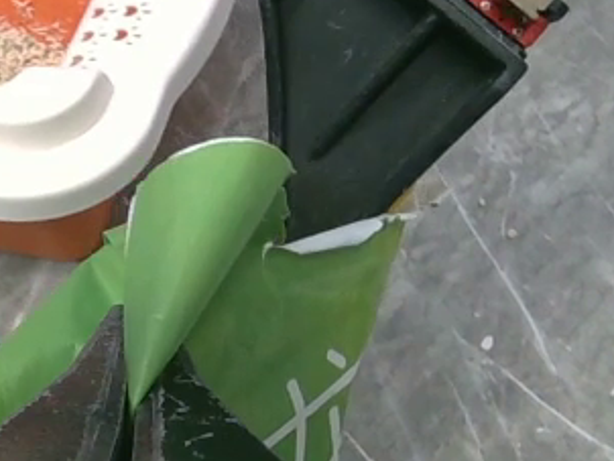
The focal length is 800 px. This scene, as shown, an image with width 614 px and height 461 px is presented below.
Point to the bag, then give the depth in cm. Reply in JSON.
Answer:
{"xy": [202, 250], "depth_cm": 11.6}

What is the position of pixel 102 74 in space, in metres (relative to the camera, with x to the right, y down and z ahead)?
(-0.081, -0.062, 0.309)

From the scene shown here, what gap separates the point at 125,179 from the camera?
30.7 cm

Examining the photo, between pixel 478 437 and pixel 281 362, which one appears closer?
pixel 281 362

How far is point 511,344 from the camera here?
401mm

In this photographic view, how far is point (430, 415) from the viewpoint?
1.234ft

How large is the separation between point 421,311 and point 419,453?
72 mm

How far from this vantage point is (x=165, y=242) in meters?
0.12

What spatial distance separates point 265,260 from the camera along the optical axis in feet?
0.53

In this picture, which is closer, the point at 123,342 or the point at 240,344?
the point at 123,342

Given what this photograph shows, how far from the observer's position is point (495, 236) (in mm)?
436

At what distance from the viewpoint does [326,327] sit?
6.96 inches

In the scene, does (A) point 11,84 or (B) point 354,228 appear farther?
(A) point 11,84

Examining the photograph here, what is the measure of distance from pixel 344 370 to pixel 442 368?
0.715ft

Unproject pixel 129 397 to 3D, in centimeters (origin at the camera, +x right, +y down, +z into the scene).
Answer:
(-2.3, 2.1, 10.0)

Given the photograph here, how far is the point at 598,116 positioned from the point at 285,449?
38.1cm

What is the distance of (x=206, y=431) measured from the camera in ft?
0.29

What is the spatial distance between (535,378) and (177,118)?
23.6cm
